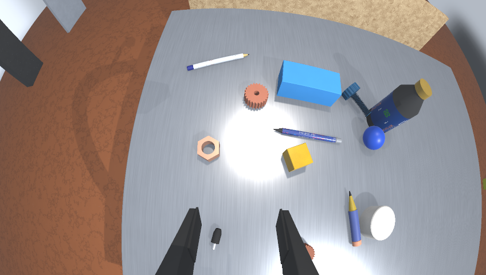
(1) Is the plug located on the left relative to the gripper in this image?
Solution: Yes
(2) The nut — depth? Reply in plain English.
Solution: Around 0.292 meters.
(3) Which way is the marker at pixel x=354, y=223 from the fingertips, left or right, and how far? Reply in plain English.
Solution: I'd say 0.179 meters to the right.
(4) In which direction and by how much should the end effector translate sideways to align with the gear at pixel x=255, y=99? Reply in plain English.
Solution: Should be 0.023 meters to the right.
(5) Find how much the plug is above or below the end effector axis, per the wrist camera. Reply in plain English.
Solution: A correction of 0.170 meters down.
(6) Which way should the end effector shift to line up with the box at pixel x=308, y=83, left or right? Reply in plain English.
Solution: Going by the photo, right.
(7) Gripper aimed at the nut, within 0.04 meters?
Solution: No
(8) Please say distance from gripper finger tip until the cube at pixel x=297, y=157. Reply in plain English.
Solution: 0.200 meters.
